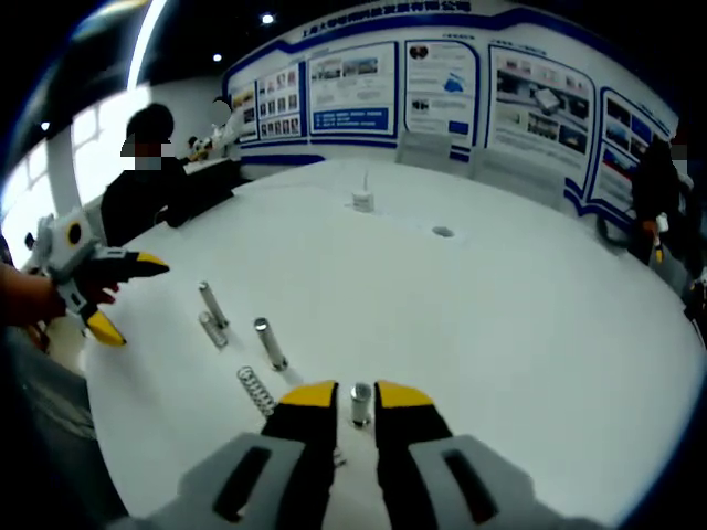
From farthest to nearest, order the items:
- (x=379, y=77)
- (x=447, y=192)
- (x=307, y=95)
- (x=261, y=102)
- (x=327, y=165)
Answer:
(x=261, y=102), (x=307, y=95), (x=379, y=77), (x=327, y=165), (x=447, y=192)

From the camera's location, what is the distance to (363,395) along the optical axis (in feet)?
0.380

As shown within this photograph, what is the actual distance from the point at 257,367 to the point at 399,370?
0.128 metres

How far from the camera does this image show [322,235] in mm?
388

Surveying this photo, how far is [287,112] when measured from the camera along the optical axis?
250.2cm

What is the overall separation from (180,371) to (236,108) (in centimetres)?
459.3

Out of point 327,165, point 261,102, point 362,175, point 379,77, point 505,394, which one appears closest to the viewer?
point 505,394

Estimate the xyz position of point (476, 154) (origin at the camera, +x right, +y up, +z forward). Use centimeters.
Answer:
(49.1, 48.8, 78.0)

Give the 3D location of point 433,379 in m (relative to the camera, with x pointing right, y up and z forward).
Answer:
(0.066, -0.094, 0.180)

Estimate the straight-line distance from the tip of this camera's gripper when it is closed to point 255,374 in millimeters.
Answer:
107

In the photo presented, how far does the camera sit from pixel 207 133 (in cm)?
306.7

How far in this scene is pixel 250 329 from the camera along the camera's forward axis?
223 mm

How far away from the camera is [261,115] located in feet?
9.127

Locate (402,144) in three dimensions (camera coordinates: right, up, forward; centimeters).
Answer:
(39.2, 112.3, 179.4)

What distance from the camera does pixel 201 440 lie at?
0.119 metres

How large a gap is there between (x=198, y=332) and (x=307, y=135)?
3023 millimetres

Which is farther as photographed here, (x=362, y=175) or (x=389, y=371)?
(x=362, y=175)

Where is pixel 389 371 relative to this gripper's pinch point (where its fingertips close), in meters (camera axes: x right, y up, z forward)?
(0.023, -0.025, 0.063)

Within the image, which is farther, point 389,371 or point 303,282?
point 303,282

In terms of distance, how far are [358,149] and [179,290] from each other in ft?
8.144

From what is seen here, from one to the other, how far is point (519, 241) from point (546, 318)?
0.226 meters

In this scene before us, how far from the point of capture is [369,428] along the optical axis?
0.146 meters

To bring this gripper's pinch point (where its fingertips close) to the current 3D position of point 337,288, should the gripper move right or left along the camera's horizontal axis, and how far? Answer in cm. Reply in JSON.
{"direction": "left", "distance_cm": 2.9}

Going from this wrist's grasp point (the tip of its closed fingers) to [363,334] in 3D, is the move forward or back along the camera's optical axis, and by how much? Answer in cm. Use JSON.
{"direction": "forward", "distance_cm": 9.7}

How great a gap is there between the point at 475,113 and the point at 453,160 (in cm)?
51.3

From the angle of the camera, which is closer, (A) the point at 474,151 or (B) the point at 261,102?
(A) the point at 474,151

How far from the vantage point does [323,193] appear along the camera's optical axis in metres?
0.576
